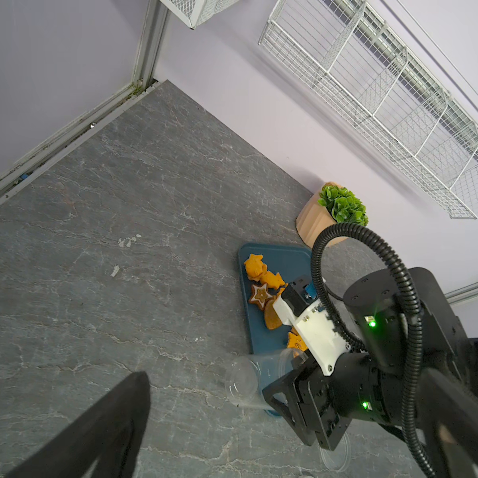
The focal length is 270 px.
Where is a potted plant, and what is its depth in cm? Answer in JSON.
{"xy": [333, 206], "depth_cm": 57.8}
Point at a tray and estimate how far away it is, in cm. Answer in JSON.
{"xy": [288, 259], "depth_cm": 62.4}
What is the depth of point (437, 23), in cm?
49.0
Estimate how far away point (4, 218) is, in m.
0.362
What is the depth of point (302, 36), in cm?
55.1
